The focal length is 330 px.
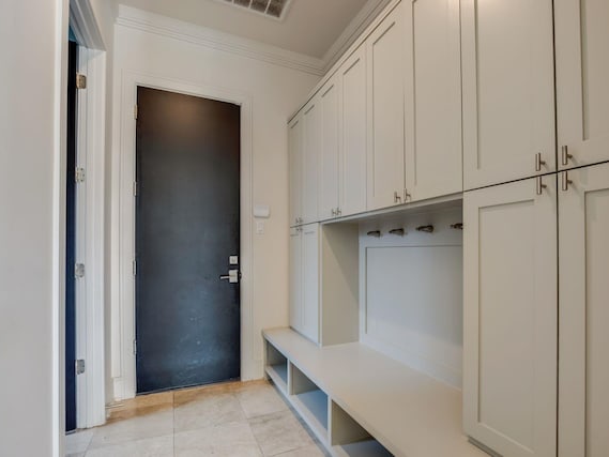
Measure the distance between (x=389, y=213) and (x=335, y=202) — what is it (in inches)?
19.5

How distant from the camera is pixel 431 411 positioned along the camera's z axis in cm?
148

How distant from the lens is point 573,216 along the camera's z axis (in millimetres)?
898

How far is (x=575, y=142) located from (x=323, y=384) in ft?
5.13

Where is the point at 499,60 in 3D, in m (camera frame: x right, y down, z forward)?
(0.66, -0.57, 1.11)

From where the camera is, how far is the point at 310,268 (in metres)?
2.64

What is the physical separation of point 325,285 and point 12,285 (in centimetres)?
179

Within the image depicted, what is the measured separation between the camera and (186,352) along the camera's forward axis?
2.71 m

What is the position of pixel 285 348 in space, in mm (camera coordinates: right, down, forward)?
(-140, 882, 2460)

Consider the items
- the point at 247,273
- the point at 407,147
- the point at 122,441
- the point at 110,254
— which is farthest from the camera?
the point at 247,273

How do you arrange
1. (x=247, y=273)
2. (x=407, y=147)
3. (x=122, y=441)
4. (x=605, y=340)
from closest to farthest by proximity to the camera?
(x=605, y=340) → (x=407, y=147) → (x=122, y=441) → (x=247, y=273)

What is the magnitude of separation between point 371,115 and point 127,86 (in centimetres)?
197

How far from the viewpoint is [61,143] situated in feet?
4.68

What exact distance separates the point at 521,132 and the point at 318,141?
1628mm

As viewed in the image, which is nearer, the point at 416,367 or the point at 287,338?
the point at 416,367

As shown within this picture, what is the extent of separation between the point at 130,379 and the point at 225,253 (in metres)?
1.17

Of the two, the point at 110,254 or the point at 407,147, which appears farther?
the point at 110,254

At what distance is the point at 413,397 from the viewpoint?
1.63 m

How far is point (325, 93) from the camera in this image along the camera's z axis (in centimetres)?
239

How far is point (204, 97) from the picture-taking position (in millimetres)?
2874

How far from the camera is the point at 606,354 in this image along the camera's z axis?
83 cm

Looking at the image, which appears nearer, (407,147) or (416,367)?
(407,147)

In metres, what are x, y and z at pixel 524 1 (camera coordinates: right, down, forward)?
(0.70, -0.72, 1.03)
